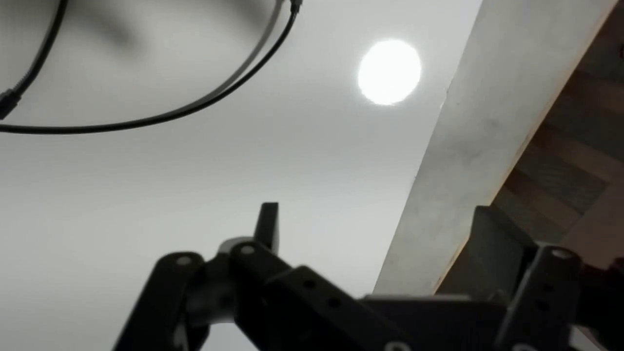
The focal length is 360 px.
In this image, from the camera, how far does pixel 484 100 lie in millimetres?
317

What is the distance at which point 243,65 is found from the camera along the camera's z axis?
0.257m

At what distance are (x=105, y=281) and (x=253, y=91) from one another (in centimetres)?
23.5

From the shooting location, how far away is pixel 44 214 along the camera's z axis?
0.288m

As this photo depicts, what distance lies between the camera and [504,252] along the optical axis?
0.444 feet

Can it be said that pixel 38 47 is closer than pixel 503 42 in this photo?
Yes

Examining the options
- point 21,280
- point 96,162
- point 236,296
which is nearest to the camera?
point 236,296

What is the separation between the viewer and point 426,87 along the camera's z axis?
0.975ft

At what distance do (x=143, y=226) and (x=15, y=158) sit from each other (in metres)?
0.104

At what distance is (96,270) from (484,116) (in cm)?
38.3

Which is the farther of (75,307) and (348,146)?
(75,307)

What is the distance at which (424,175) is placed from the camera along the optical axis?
1.150 feet

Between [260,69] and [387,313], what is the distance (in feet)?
0.698

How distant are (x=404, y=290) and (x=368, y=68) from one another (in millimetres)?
292

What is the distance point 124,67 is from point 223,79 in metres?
0.065

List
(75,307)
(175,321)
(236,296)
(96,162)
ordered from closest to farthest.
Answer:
(175,321) < (236,296) < (96,162) < (75,307)

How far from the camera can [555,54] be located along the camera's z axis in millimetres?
305

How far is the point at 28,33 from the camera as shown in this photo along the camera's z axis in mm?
220

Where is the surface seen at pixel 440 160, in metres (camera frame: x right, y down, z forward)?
(0.123, -0.016, 0.345)

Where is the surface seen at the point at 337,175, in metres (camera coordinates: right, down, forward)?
(0.022, -0.002, 0.328)

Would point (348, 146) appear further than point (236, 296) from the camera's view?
Yes

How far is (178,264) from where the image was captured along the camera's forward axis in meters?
0.102

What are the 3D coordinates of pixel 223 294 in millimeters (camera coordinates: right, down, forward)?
(-28, 36, 111)
